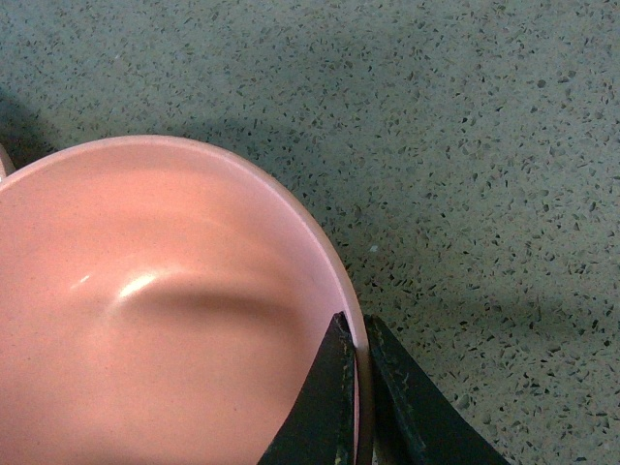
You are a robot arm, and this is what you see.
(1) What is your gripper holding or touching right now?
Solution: The rim of a pink bowl.
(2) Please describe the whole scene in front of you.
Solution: A smooth, shiny pink bowl takes up the lower left of the view, with dark gripper fingers at its rim. It is above a grey-green speckled surface, and part of another pale pink object shows at the left edge.
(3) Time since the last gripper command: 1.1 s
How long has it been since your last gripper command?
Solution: 1.1 seconds
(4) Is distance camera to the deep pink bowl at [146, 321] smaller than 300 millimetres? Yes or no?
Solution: yes
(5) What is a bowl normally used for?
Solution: A bowl is normally used for holding food or liquids.
